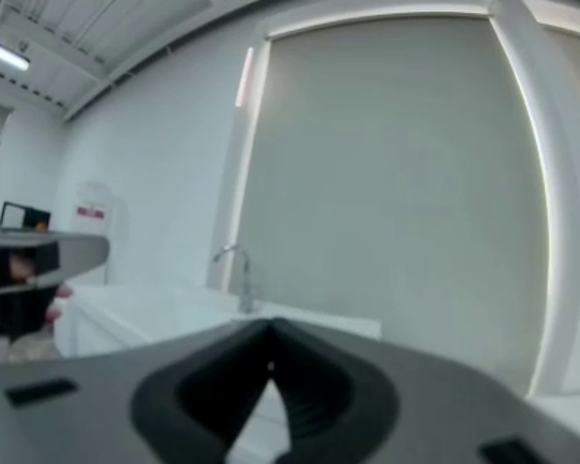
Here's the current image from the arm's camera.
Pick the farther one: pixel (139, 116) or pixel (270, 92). The farther one is pixel (139, 116).
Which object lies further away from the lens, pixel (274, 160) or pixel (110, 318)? pixel (274, 160)
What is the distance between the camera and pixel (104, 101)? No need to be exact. About 193 centimetres from the camera.
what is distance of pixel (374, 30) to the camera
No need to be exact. Depth: 100 centimetres.
